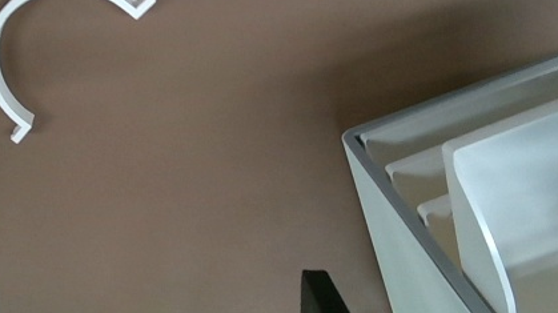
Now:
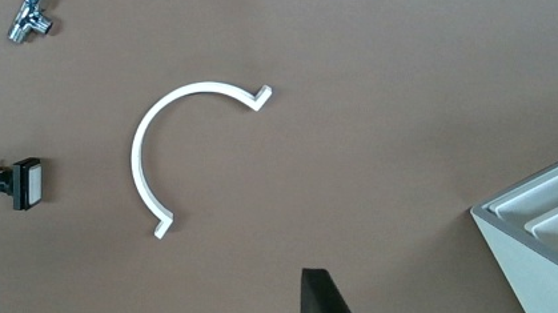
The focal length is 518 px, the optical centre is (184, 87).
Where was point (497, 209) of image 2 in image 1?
[366, 139]
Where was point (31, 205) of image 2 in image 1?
out of view
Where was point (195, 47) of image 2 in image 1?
out of view
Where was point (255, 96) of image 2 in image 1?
[136, 0]
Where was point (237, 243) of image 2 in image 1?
[103, 150]
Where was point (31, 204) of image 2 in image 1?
out of view
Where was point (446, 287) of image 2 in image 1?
[304, 201]
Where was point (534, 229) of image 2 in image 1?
[393, 172]
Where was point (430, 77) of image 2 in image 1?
[334, 1]
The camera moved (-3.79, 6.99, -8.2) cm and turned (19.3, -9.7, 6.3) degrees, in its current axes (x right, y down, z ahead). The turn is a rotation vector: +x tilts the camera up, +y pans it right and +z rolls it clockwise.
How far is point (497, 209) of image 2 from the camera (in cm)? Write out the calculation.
Same point in image 1: (366, 139)
Lens distortion: small
With the camera's turn undone = (366, 139) rotated by (-19.3, 9.7, -6.3) degrees = (512, 311)
Disparity in y = 311 - 209 = 102 px
Pixels from centre = 311 - 87 = 224 px
Depth = (focal length × move down - pixels from centre × move ahead) / disparity = (518 × 6.99 - 224 × (-8.2)) / 102 = (3620.82 - (-1836.8)) / 102 = 5457.62 / 102 = 53.5 cm
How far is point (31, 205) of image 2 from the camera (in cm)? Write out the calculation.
Same point in image 1: out of view, so can't triangulate
Estimated depth ≈ 54.5 cm
